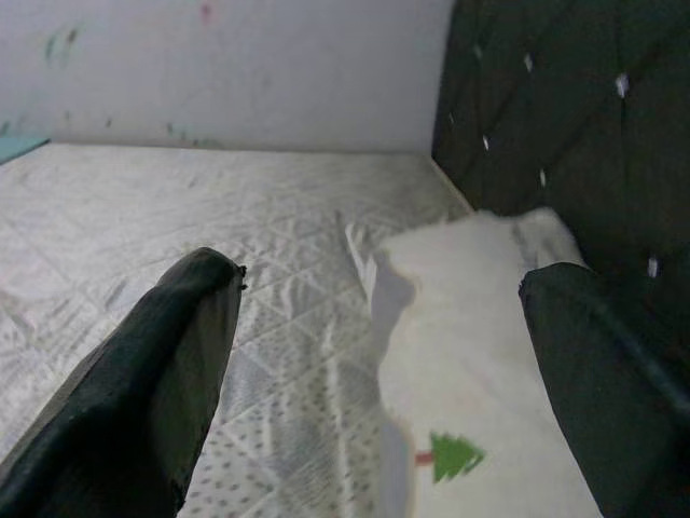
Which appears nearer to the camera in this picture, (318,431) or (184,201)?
(318,431)

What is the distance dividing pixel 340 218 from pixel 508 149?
1.307 ft

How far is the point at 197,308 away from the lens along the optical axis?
7.5cm

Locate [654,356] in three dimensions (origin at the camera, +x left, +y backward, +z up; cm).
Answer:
(-4.6, -6.6, -1.5)

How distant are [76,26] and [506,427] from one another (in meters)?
1.53

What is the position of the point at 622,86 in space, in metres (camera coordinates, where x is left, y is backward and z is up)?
(-0.383, -0.612, 0.231)

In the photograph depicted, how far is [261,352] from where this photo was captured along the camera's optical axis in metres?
0.64

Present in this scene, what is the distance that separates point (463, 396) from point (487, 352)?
0.159 ft

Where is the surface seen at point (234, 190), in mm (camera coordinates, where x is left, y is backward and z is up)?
(291, -1148, 165)

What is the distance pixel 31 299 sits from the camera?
71.4 cm

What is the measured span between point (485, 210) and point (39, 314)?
90.0cm

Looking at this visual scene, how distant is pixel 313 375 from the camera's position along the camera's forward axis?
0.61 meters

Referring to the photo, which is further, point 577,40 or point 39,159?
point 39,159

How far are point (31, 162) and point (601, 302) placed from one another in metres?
1.52

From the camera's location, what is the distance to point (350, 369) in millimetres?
626

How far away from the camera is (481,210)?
1.06m

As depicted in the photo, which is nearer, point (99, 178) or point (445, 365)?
point (445, 365)

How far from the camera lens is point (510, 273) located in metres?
0.54

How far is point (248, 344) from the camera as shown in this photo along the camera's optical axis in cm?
65.1

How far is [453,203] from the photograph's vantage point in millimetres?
1150

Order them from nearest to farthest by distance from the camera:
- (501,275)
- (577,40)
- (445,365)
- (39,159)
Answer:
(445,365) < (501,275) < (577,40) < (39,159)

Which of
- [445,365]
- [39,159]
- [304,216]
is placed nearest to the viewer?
[445,365]

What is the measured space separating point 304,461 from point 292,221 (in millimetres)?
605
